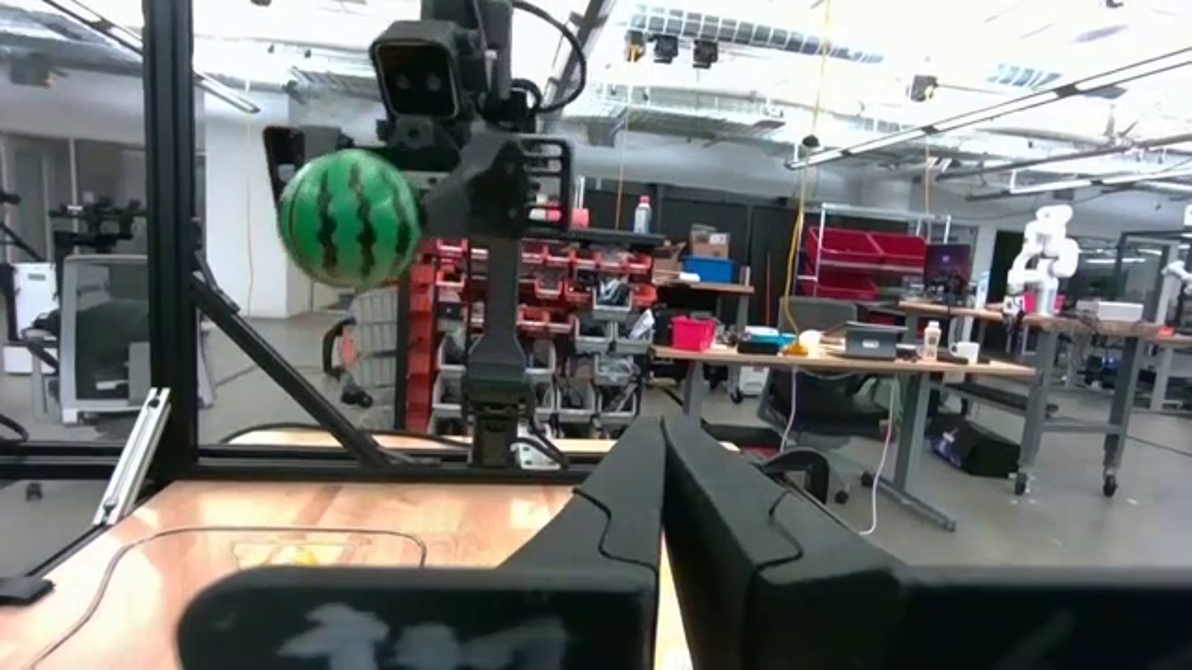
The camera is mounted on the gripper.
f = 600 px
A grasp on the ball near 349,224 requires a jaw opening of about 5.9 cm.
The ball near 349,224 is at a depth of 25.9 cm.
